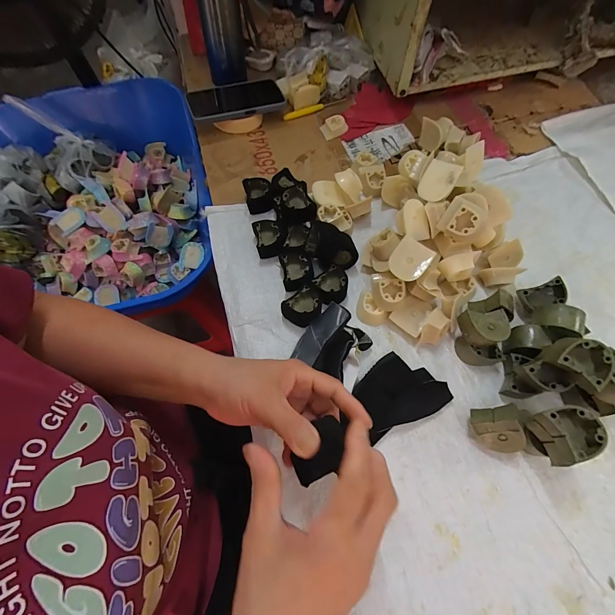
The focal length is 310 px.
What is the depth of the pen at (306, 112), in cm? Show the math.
Edge pixels: (283, 118), (324, 106)
Actual span across the line of sight ~ 7.9 cm
Span in the image = sqrt((324 - 283)**2 + (118 - 106)**2) = 43 px
Depth = focal length * actual span / span in the image = 310 * 7.9 / 43 = 57.0 cm
